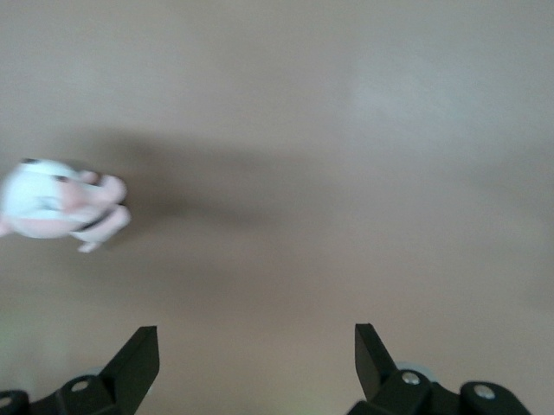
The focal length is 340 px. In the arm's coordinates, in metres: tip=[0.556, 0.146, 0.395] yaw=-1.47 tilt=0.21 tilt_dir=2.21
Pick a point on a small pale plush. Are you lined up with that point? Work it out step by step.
Small pale plush: at (60, 202)
Going straight down, the gripper lands at: (313, 192)
Gap right in the image: about -0.338 m
Gap up in the image: about 0.005 m, after correcting for the viewing angle (in raw pixels, the point is below the landing spot)
Image right, in the arm's axes = (cos(yaw), sin(yaw)) = (cos(-1.47), sin(-1.47)) = (0.101, -0.995)
Image up, in the arm's axes = (-sin(yaw), cos(yaw)) = (0.995, 0.101)
Move = gap right * image right + gap up * image up = -0.338 * (0.101, -0.995) + 0.005 * (0.995, 0.101) = (-0.029, 0.337) m
New position = tip + move = (0.556, 0.146) + (-0.029, 0.337) = (0.527, 0.483) m
Distance to move = sqrt((-0.029)^2 + 0.337^2) = 0.338 m
Lined up (within 0.02 m)? 0.338 >= 0.02, so no
